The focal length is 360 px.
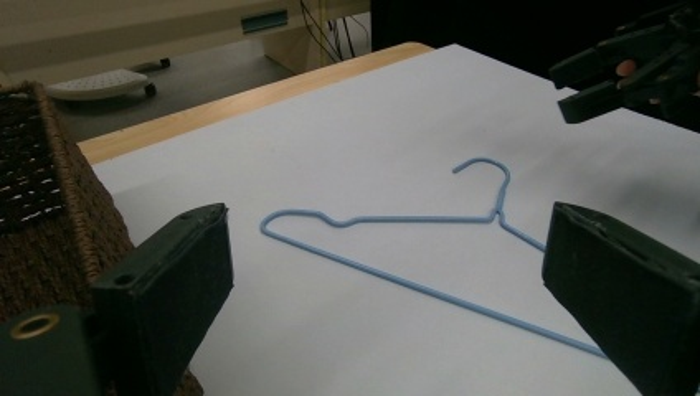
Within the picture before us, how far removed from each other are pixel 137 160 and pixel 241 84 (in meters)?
1.504

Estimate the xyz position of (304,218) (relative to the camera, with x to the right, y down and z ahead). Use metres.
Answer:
(-0.043, 0.019, 0.337)

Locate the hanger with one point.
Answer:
[397, 248]

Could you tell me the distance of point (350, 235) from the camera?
1.061 ft

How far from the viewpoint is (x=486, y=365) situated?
24.0cm

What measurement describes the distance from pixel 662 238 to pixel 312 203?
325 millimetres

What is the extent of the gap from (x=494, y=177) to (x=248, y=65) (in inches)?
72.89

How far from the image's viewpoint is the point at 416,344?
0.822ft

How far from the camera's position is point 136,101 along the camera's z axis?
5.368 feet

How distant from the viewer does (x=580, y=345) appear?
9.77 inches

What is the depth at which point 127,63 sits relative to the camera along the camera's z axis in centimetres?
125.9

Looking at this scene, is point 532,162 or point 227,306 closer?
point 227,306

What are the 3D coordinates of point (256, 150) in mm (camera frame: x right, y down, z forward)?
(-108, -54, 413)

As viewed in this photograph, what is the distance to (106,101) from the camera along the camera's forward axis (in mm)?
1632

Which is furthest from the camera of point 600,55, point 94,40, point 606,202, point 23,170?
point 94,40

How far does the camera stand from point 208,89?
1.727 meters

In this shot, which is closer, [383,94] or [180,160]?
[180,160]

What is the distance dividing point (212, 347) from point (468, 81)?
50.9 cm
